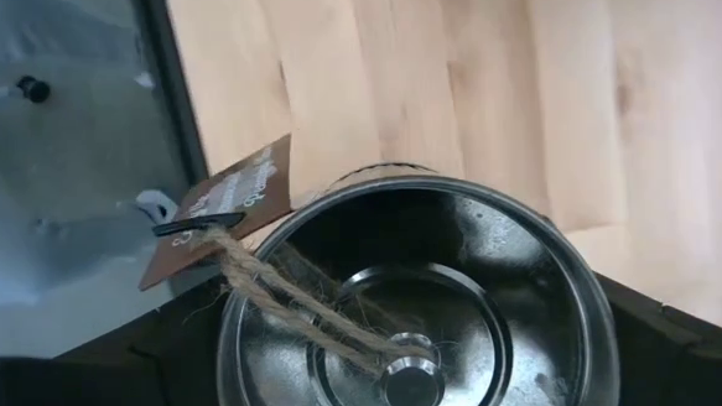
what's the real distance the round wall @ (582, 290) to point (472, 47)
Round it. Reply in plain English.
Around 18 centimetres.
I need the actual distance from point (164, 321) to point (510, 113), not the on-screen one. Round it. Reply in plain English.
It's about 21 centimetres.
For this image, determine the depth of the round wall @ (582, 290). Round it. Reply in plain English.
Depth: 8 centimetres.
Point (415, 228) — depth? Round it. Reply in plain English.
Somewhere near 8 centimetres.
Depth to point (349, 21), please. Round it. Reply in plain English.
Point (349, 21) sits about 22 centimetres away.
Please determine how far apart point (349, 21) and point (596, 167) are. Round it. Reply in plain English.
Estimated: 16 centimetres.
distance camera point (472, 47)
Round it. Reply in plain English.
23 centimetres or so.
